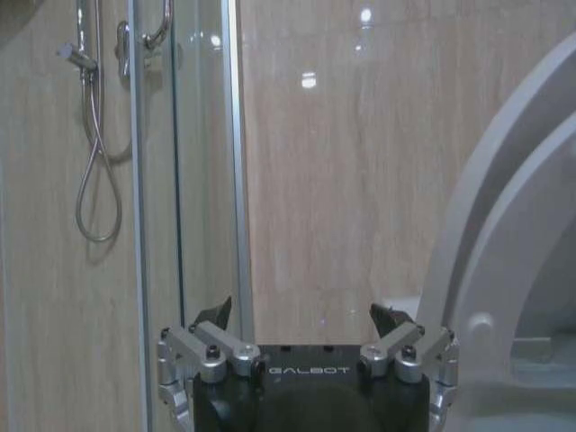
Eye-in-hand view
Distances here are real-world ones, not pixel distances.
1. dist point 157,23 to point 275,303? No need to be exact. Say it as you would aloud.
Sixty-two centimetres.
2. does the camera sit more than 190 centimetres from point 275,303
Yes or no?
No.
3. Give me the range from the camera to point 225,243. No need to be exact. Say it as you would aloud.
Eighty-five centimetres.
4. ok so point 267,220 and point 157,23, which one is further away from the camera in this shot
Point 267,220.
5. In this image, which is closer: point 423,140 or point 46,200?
Point 423,140.
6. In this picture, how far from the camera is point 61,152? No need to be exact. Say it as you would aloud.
One hundred three centimetres.
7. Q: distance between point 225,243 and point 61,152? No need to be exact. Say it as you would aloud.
Sixty-nine centimetres.
